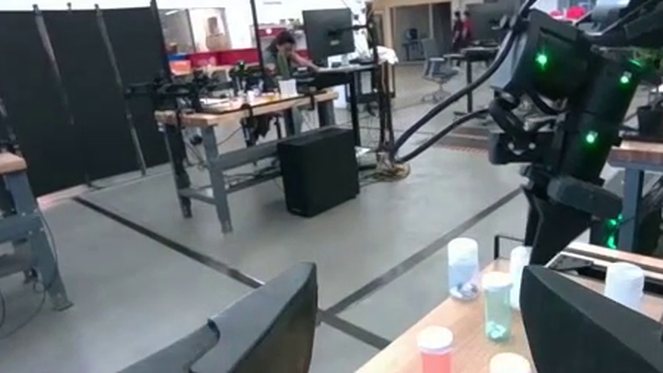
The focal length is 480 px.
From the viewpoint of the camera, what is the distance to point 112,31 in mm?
4827

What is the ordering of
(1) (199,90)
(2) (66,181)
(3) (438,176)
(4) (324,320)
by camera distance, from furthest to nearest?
(2) (66,181) > (3) (438,176) > (1) (199,90) > (4) (324,320)

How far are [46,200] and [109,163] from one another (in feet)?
2.11

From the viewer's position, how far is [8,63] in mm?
4341

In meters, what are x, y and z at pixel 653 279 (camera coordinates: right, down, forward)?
(0.529, 0.153, 0.720)

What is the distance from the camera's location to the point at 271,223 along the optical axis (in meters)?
3.65

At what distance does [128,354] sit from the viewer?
2.25 meters

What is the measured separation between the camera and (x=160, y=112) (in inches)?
147.70

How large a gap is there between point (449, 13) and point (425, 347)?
5.61 m

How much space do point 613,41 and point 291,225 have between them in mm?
3256

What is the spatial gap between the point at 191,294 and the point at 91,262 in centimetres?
99.4

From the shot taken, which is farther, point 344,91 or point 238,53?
point 344,91

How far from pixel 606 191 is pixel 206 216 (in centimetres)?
375.0

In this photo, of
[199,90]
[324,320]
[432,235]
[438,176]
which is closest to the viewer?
[324,320]

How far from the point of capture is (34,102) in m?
4.49

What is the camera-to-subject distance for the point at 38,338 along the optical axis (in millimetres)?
2482

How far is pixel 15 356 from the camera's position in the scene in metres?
2.35

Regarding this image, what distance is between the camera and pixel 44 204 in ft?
15.26

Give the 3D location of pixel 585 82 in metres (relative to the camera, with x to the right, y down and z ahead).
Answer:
(0.230, -0.094, 0.411)

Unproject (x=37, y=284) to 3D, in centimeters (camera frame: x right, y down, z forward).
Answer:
(-177.2, 59.8, 306.6)

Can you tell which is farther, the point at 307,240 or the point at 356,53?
the point at 356,53

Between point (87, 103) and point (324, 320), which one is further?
point (87, 103)

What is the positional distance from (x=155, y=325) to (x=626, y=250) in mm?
2205
